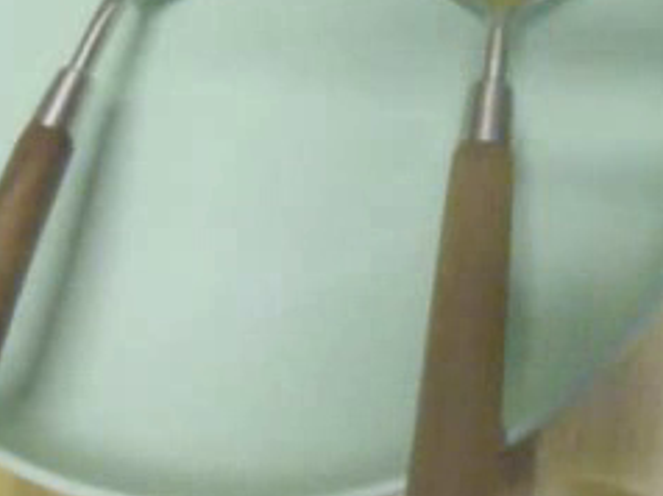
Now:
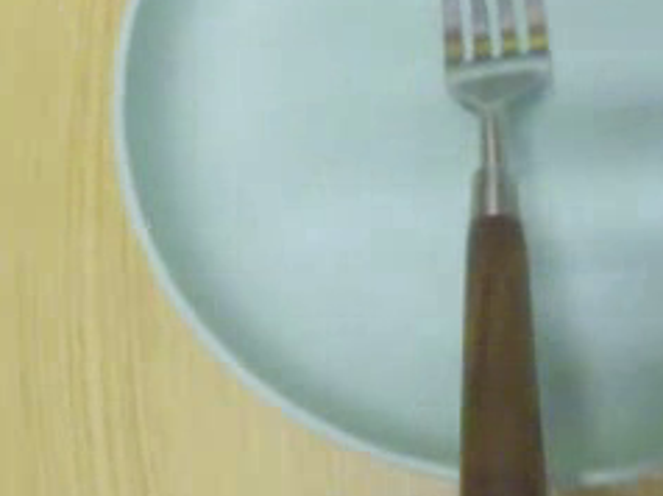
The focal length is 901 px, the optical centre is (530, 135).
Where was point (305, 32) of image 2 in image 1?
out of view
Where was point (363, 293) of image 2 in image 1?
out of view
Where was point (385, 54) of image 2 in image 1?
out of view
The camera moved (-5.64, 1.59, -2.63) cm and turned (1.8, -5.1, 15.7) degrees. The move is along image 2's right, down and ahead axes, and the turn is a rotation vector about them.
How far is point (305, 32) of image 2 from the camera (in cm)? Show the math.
Same point in image 1: out of view, so can't triangulate
Depth by eye: about 22.4 cm
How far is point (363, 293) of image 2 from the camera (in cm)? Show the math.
Same point in image 1: out of view, so can't triangulate
Depth by eye: about 19.6 cm
